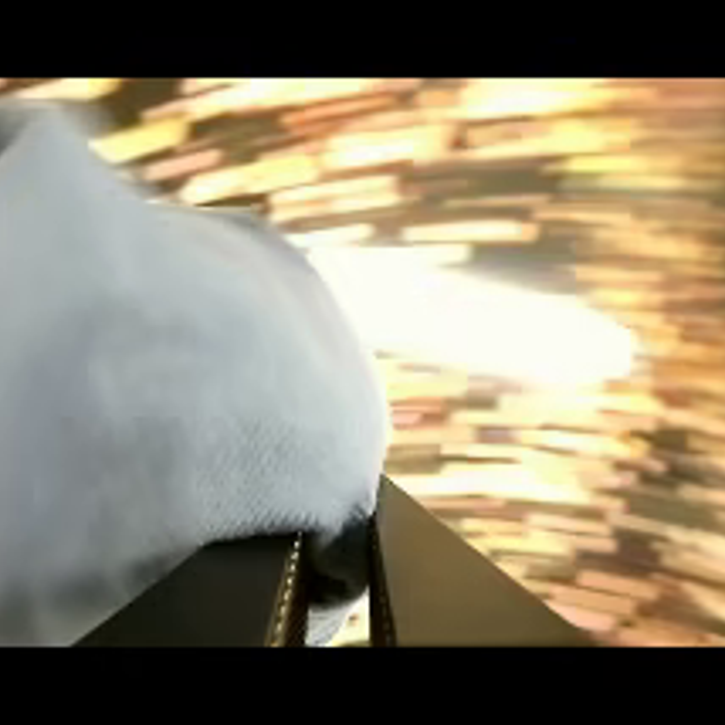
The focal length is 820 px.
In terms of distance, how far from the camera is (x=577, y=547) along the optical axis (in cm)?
44.2

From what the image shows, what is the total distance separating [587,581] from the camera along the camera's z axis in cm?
44.3

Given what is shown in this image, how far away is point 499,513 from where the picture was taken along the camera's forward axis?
1.411 ft

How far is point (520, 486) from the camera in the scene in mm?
434
